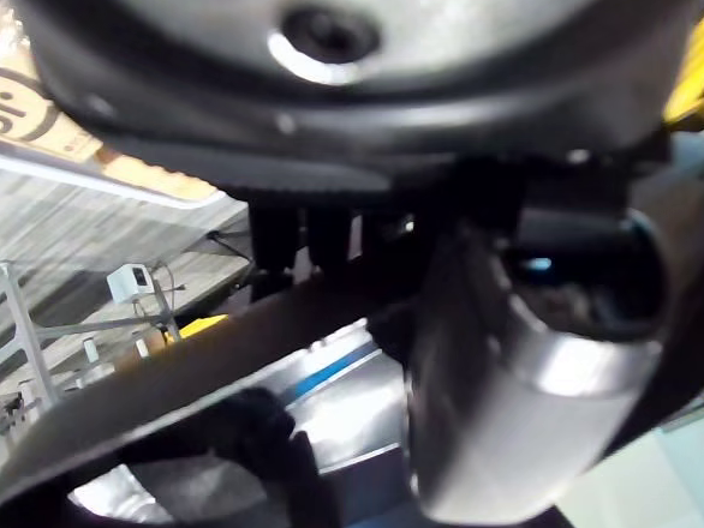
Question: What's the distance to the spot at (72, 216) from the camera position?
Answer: 133.4cm

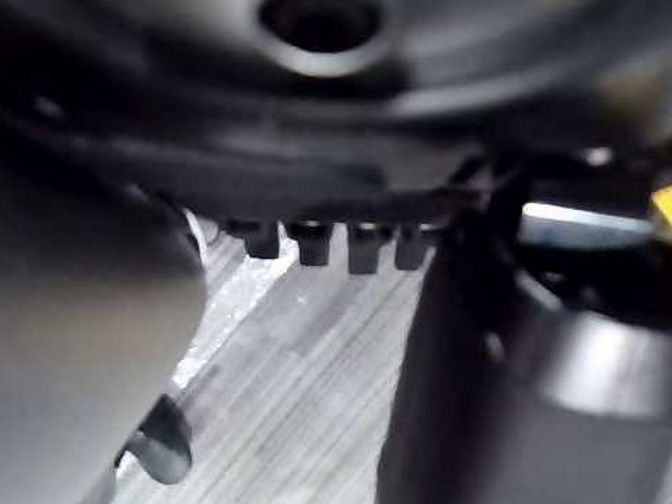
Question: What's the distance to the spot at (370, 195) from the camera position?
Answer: 6.4cm

